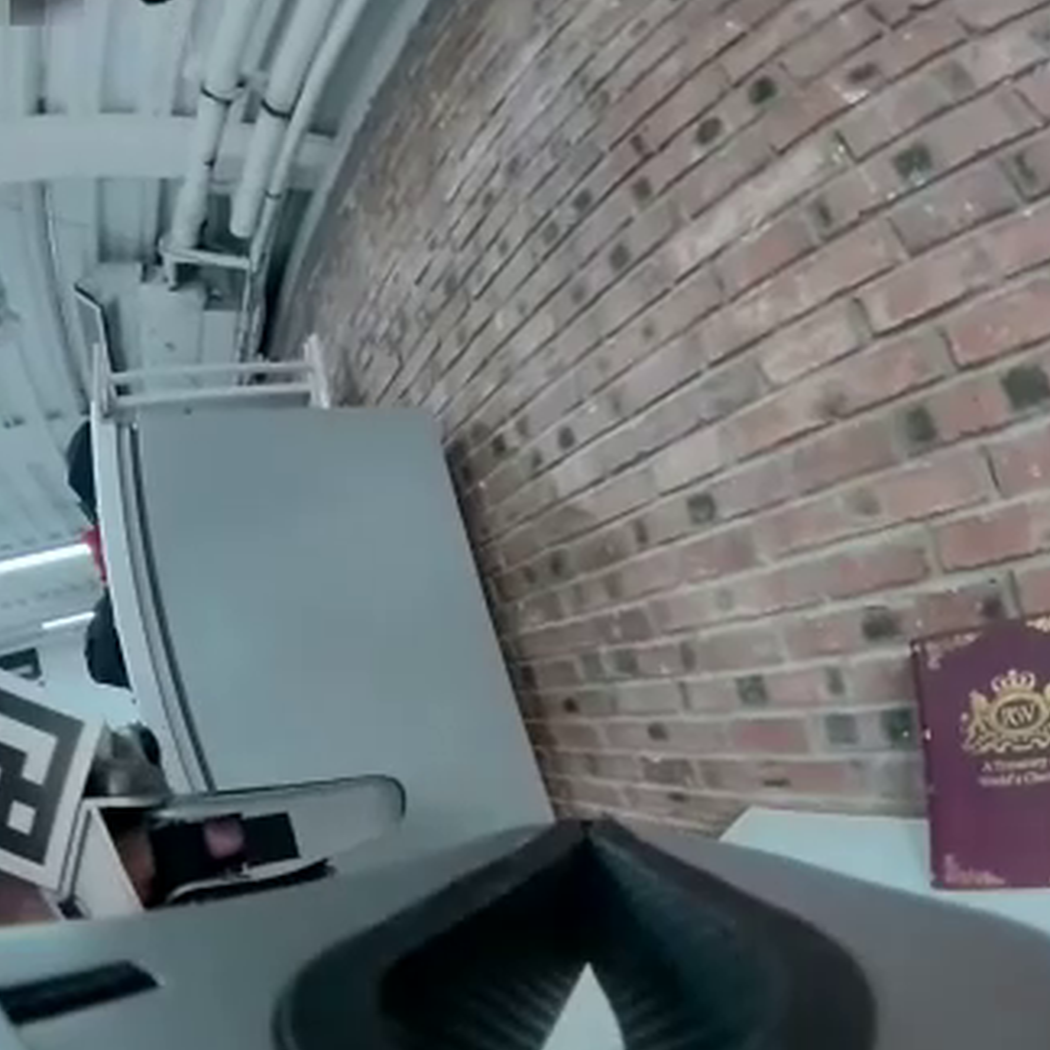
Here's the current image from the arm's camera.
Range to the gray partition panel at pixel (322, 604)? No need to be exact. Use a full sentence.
The estimated depth of the gray partition panel at pixel (322, 604) from the camera is 26 in.
